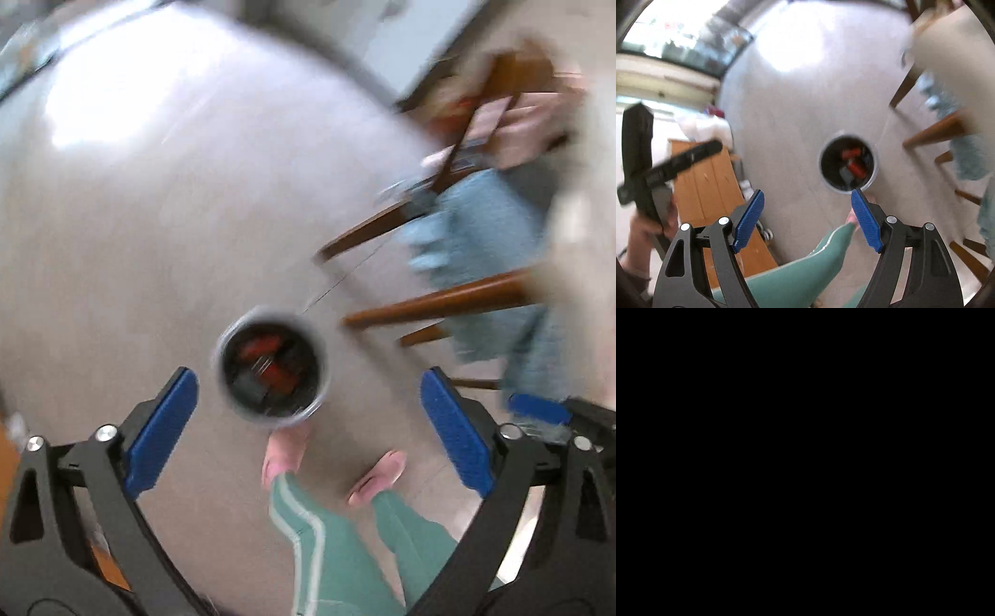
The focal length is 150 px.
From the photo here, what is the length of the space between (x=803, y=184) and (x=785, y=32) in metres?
1.318

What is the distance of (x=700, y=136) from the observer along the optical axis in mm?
1006

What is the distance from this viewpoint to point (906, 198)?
49.3cm

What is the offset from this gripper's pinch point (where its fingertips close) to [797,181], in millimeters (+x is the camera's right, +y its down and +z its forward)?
(-64, 120, 669)

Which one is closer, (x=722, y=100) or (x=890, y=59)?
(x=890, y=59)

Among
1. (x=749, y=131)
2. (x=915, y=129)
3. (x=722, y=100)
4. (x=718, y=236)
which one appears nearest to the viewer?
(x=718, y=236)

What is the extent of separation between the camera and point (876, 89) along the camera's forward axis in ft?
1.919

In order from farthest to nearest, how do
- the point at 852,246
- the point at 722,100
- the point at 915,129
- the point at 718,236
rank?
the point at 722,100 > the point at 852,246 > the point at 915,129 > the point at 718,236

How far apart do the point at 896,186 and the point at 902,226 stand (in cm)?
56.9

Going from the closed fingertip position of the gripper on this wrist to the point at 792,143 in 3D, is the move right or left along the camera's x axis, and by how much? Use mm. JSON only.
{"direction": "left", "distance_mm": 93}

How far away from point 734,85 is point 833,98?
1.233 m

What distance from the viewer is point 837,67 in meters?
0.700

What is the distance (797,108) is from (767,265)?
3.214ft

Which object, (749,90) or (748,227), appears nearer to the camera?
(748,227)

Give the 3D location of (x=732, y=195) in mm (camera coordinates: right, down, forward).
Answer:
(-516, 283, 867)

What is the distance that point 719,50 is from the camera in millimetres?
1402

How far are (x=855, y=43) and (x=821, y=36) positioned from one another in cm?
28.9

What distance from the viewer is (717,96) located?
5.221 ft

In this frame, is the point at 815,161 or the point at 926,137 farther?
the point at 815,161

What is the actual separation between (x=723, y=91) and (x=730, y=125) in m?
0.641

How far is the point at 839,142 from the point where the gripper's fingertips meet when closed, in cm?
39.4

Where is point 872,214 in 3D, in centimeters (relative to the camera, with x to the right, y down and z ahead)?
(3.9, 3.7, 7.8)

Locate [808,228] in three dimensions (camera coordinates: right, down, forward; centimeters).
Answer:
(0.3, 41.4, 74.2)

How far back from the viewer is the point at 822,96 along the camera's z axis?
0.742 m

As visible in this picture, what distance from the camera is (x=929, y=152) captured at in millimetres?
447

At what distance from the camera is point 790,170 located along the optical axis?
828 mm

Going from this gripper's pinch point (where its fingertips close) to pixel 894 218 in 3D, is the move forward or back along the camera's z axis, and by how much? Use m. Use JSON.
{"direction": "back", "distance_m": 0.061}
